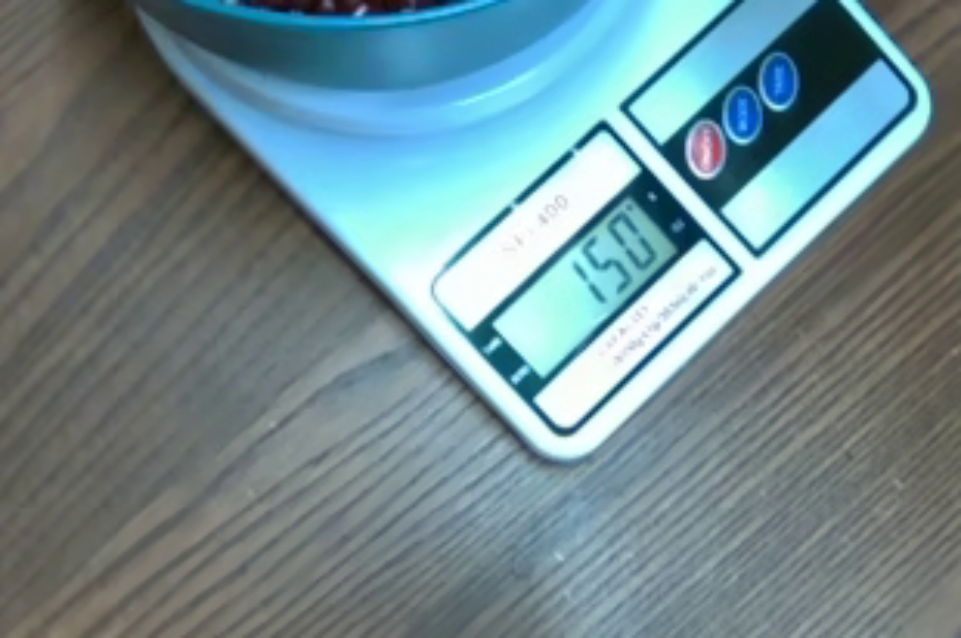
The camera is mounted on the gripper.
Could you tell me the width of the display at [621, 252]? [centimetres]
2.1 centimetres
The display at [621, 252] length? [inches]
2.0 inches
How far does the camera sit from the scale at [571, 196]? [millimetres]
268 millimetres
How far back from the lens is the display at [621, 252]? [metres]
0.270 metres
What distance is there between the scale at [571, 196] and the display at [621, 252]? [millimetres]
20 millimetres
